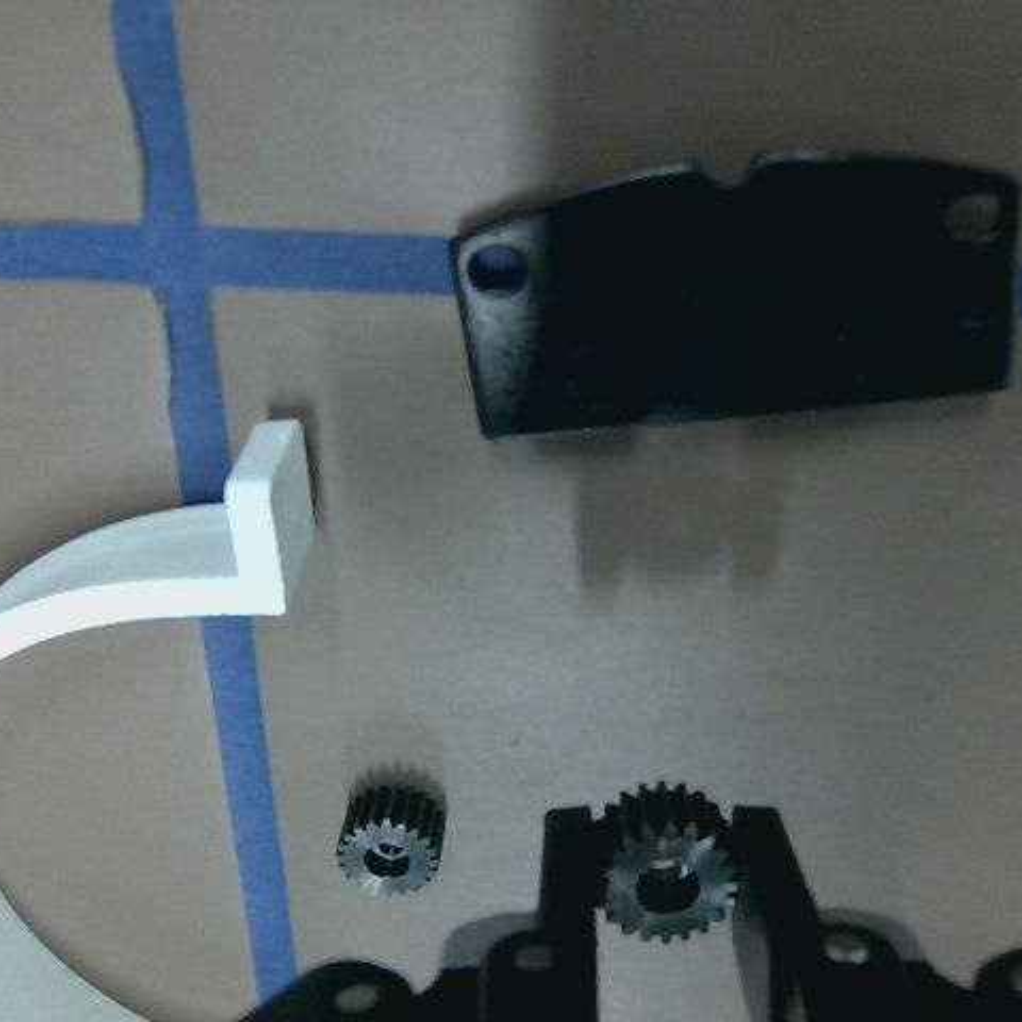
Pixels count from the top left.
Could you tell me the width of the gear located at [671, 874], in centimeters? 1.8 cm.
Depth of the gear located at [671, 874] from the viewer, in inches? 5.9 in.
